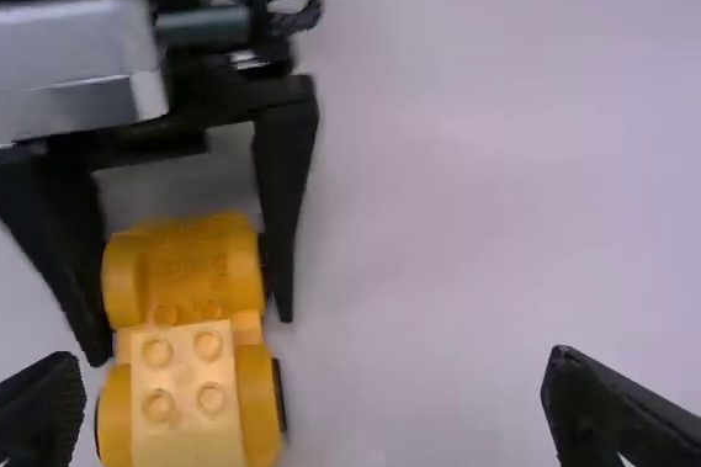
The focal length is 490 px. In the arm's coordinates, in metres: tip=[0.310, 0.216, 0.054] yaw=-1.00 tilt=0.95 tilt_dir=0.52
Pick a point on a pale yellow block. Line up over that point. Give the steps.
Pale yellow block: at (187, 436)
Where the gripper would land: (296, 415)
Error right in the picture ≈ -0.032 m
Error up in the picture ≈ -0.008 m
Picture right, in the arm's axes = (cos(yaw), sin(yaw)) = (cos(-1.00), sin(-1.00)) = (0.540, -0.841)
Picture up, in the arm's axes = (-sin(yaw), cos(yaw)) = (0.841, 0.540)
Move = error right · picture right + error up · picture up = -0.032 · (0.540, -0.841) + (-0.008) · (0.841, 0.540) = (-0.024, 0.023) m
Goal = tip + move = (0.310, 0.216) + (-0.024, 0.023) = (0.286, 0.239) m
Length of the move = √((-0.024)² + 0.023²) = 0.033 m
Already lined up (within 0.02 m)? 0.033 ≥ 0.02, so no
